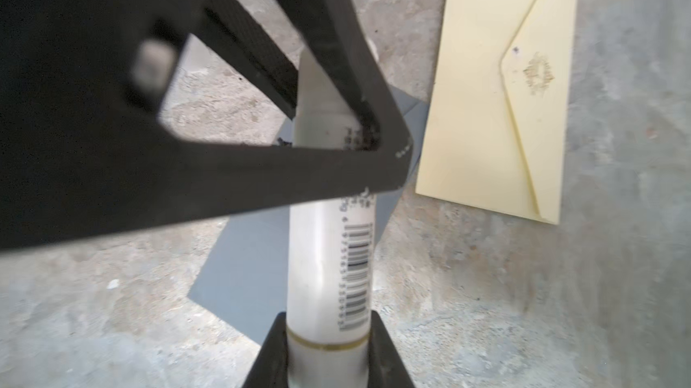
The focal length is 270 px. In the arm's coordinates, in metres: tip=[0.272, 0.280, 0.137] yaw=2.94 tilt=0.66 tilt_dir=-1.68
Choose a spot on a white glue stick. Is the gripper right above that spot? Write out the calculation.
White glue stick: pixel (323, 268)
Where the gripper would land: (317, 329)
Offset right in the picture ≈ 0.004 m
Offset up in the picture ≈ 0.022 m
Picture right, in the arm's axes = (cos(yaw), sin(yaw)) = (cos(2.94), sin(2.94)) = (-0.980, 0.200)
Picture up, in the arm's axes = (-sin(yaw), cos(yaw)) = (-0.200, -0.980)
Move = offset right × picture right + offset up × picture up = 0.004 × (-0.980, 0.200) + 0.022 × (-0.200, -0.980) = (-0.008, -0.021) m
Goal = tip + move = (0.272, 0.280) + (-0.008, -0.021) = (0.264, 0.259) m
Length of the move = √((-0.008)² + (-0.021)²) = 0.022 m
Lined up (within 0.02 m)? 0.022 ≥ 0.02, so no
